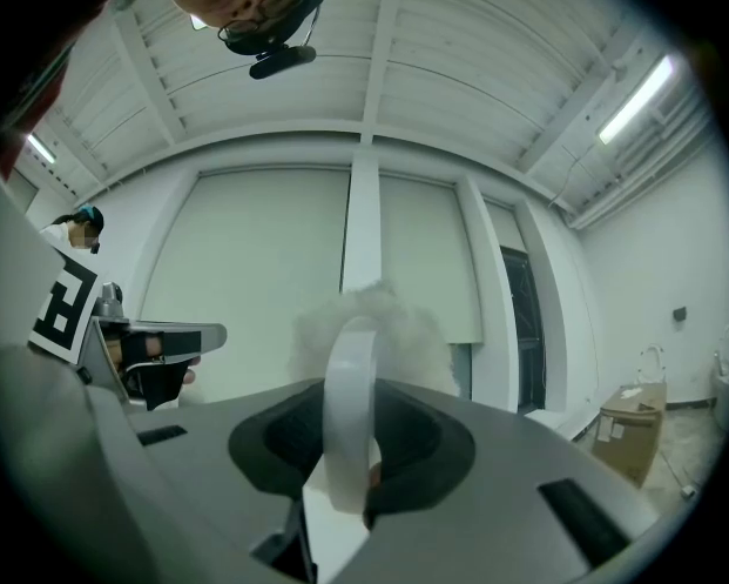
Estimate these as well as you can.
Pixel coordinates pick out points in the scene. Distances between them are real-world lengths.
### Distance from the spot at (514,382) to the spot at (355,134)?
Close to 2.32 metres.

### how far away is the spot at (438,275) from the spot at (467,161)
Around 1.38 metres, point to point.

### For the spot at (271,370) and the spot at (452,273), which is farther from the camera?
The spot at (452,273) sits farther back.

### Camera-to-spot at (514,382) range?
0.84 metres or so.

